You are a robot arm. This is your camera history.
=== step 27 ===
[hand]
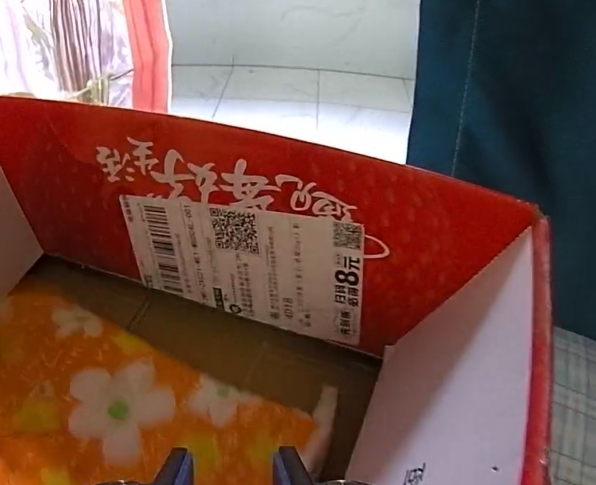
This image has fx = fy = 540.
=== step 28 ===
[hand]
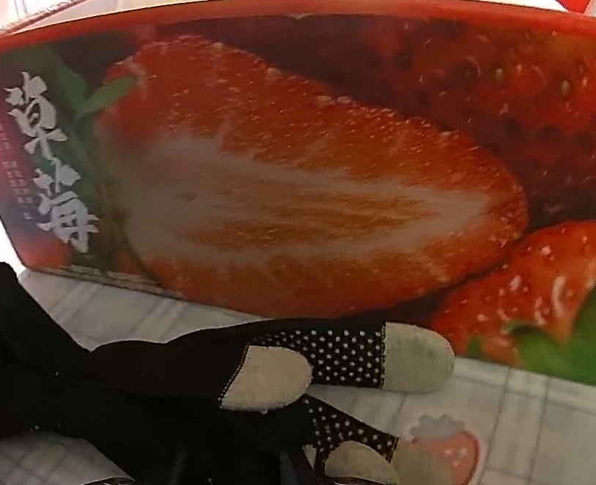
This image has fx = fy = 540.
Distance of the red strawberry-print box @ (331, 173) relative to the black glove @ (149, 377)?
Approximately 8.8 cm
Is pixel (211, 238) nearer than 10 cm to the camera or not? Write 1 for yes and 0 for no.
0
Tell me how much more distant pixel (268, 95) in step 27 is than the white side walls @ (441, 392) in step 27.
Approximately 153.9 cm
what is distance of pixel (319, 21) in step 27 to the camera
Approximately 182.0 cm
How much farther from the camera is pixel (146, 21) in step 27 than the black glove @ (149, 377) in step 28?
67.6 cm
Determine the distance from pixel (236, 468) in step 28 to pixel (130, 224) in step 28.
Approximately 11.6 cm
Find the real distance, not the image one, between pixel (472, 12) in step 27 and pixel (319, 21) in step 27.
Approximately 167.6 cm
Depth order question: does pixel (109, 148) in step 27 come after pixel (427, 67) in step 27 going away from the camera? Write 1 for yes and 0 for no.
0
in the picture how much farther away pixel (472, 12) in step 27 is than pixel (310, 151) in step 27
Approximately 4.5 cm
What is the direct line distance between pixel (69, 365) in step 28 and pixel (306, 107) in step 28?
Approximately 12.1 cm
